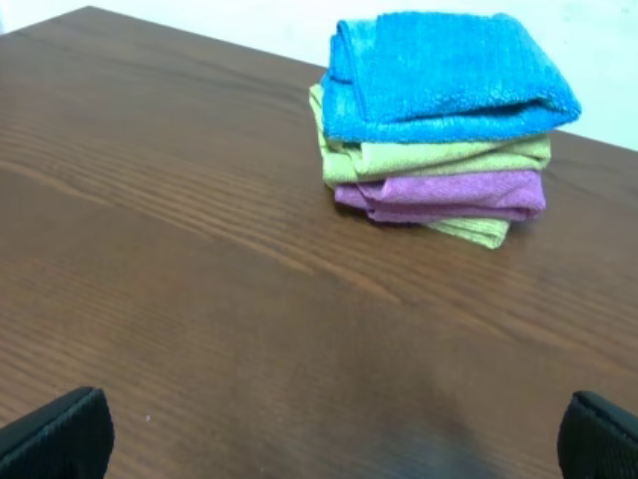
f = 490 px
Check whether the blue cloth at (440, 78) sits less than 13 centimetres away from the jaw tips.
No

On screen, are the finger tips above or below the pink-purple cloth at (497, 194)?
Below

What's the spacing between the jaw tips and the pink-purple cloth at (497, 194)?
284 millimetres

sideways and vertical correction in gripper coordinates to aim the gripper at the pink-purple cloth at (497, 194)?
Right: 117 millimetres and down: 51 millimetres

